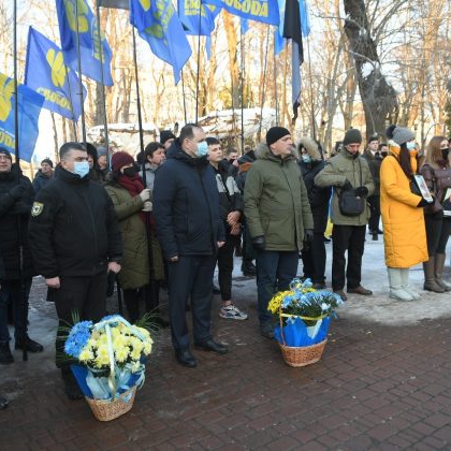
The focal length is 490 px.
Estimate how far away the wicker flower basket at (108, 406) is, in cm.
349.0
